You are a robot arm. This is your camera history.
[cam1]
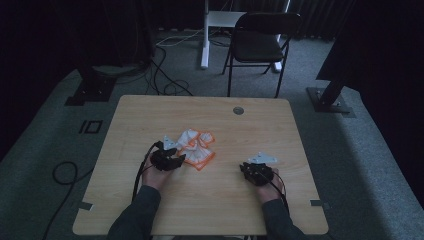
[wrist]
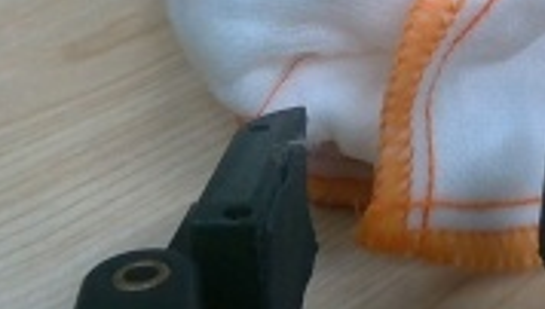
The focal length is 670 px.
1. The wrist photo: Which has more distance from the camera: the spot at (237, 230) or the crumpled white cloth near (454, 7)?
The crumpled white cloth near (454, 7)
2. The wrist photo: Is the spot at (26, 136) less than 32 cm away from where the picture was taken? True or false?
True
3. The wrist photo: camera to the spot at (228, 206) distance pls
7.8 cm
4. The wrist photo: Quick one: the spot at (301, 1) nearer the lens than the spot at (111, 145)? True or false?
True
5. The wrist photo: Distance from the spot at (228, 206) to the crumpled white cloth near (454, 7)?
6.0 cm
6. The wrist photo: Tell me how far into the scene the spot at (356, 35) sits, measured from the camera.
12.5 cm
